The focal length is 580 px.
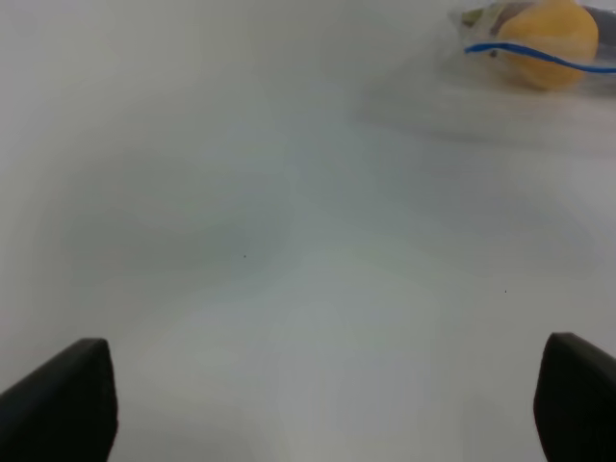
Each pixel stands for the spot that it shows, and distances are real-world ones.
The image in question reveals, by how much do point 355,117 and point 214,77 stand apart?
136mm

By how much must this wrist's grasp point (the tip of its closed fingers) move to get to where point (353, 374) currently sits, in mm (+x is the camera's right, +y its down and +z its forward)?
(23, 61, 258)

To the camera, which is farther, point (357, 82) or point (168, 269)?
point (357, 82)

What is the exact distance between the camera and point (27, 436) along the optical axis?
9.1cm

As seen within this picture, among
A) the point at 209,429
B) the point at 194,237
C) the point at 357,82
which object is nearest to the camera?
the point at 209,429

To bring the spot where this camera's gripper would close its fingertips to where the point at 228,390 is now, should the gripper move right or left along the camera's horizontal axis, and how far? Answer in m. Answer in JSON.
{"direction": "left", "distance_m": 0.057}

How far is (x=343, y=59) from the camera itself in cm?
57.0

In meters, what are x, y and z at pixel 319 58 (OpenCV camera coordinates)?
(0.006, -0.171, 0.568)

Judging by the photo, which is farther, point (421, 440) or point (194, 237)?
point (194, 237)

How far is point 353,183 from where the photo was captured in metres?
0.480

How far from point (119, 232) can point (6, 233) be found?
8.1 centimetres

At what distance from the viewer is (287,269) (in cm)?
42.7

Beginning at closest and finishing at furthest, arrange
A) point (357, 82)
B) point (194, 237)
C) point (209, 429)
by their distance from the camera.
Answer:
point (209, 429) → point (194, 237) → point (357, 82)

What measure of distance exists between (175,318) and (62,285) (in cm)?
8.4

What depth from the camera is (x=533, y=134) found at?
0.524 meters

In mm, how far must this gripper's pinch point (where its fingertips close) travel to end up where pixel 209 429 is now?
257

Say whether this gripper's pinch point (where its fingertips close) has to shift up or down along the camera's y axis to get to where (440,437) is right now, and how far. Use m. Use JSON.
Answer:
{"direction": "down", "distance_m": 0.094}

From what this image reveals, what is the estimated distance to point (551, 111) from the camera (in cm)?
54.3

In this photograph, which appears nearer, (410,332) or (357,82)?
(410,332)

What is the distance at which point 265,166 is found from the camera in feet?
1.588

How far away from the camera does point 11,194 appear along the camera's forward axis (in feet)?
1.481

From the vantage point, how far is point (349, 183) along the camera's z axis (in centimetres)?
48.0

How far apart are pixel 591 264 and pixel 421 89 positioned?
22.1cm

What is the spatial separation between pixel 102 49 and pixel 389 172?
29.2 cm

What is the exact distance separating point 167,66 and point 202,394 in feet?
1.034

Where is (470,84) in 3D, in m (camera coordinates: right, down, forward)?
(0.150, -0.143, 0.560)

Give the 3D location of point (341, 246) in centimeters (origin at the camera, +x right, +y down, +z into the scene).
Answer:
(2.1, 0.9, 44.2)
